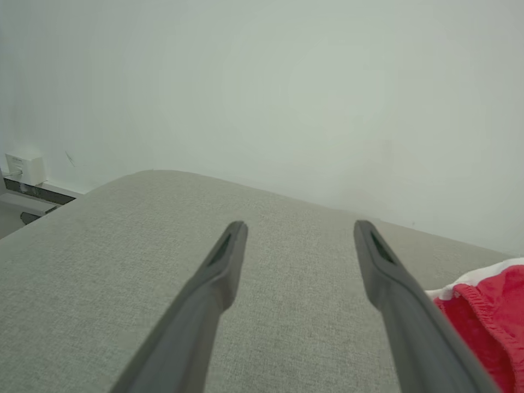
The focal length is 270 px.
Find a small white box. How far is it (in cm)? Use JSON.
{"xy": [24, 161], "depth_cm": 74.1}
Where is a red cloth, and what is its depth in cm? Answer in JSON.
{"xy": [507, 313], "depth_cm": 22.0}
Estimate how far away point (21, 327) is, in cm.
17.7
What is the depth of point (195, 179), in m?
0.45
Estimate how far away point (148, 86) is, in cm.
65.2
